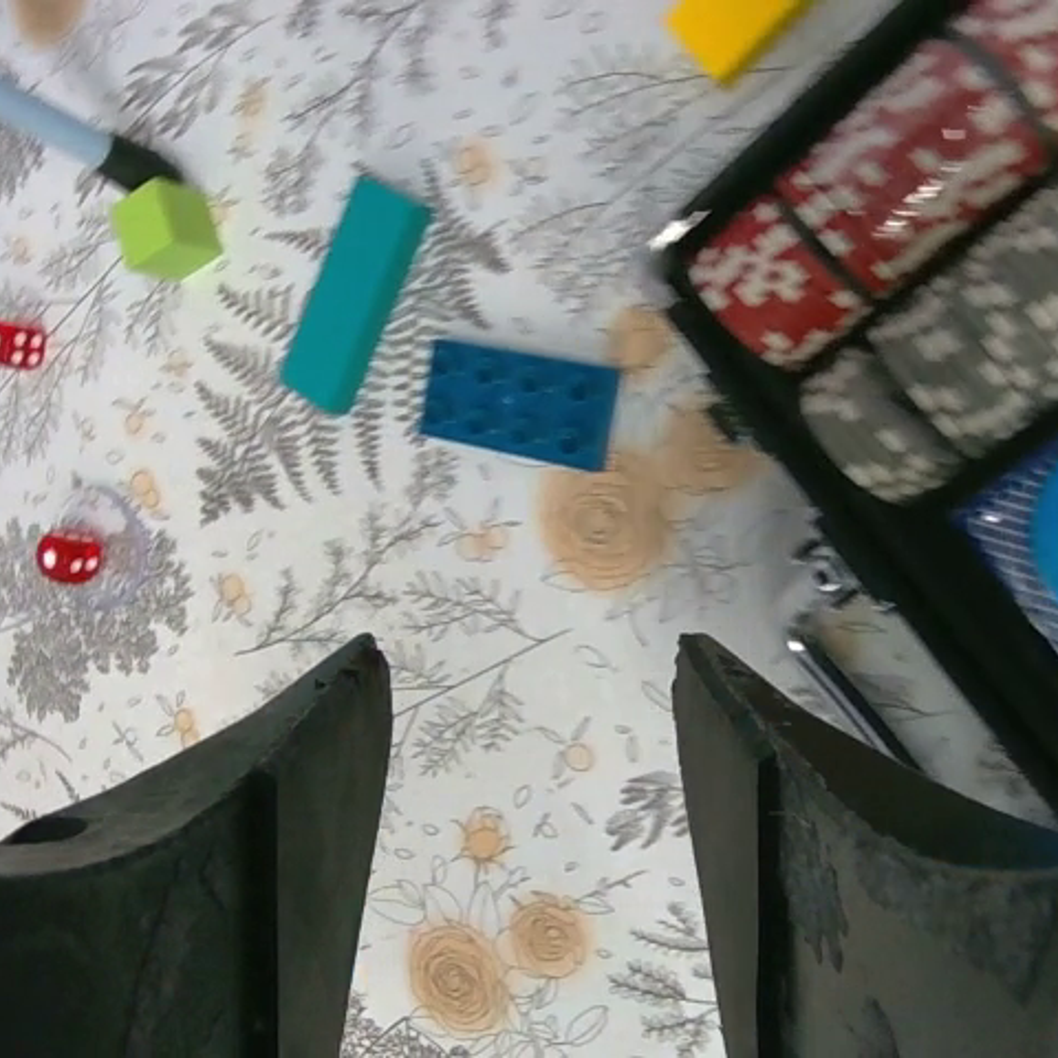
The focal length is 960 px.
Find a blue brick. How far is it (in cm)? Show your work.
Position in the image: (510, 402)
Endpoints: (510, 452), (528, 356)
Size in the image = sqrt((528 - 510)^2 + (452 - 356)^2) = 98 px
Real size ≈ 2.9 cm
Distance = focal length * real size / size in the image = 960 * 2.9 / 98 = 28.4 cm
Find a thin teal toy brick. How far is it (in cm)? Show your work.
Position in the image: (386, 219)
Endpoints: (310, 400), (396, 192)
Size in the image = sqrt((396 - 310)^2 + (400 - 192)^2) = 225 px
Real size ≈ 7.4 cm
Distance = focal length * real size / size in the image = 960 * 7.4 / 225 = 31.6 cm
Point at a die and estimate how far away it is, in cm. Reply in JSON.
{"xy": [9, 340], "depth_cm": 38.2}
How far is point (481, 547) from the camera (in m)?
0.317
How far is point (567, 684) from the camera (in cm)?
30.8
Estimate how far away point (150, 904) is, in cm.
6.0
